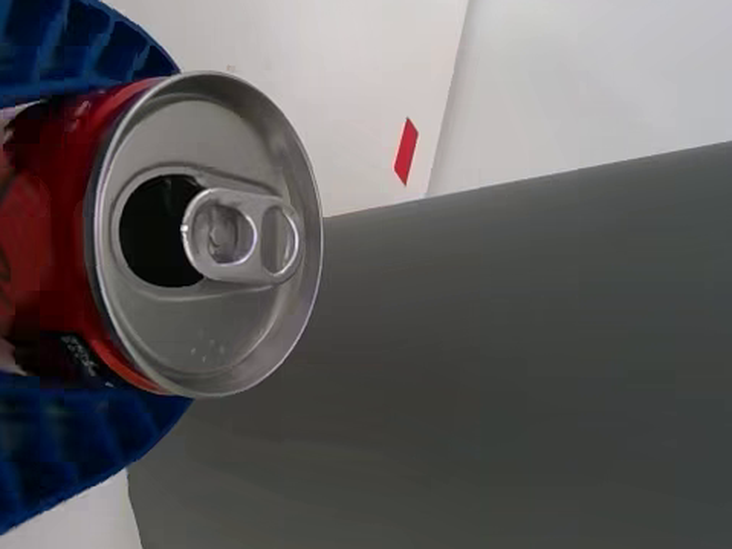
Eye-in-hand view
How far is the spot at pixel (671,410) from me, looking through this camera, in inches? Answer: 4.5 inches.
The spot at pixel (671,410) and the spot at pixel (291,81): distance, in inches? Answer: 9.1 inches.
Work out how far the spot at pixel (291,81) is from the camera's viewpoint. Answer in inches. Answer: 11.4 inches.
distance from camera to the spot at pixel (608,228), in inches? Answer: 5.6 inches.
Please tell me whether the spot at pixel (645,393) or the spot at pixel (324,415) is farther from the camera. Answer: The spot at pixel (324,415).
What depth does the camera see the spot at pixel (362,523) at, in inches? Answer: 6.0 inches.
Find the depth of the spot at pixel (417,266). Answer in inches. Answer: 6.6 inches.
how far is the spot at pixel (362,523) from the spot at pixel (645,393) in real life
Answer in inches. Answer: 3.0 inches.
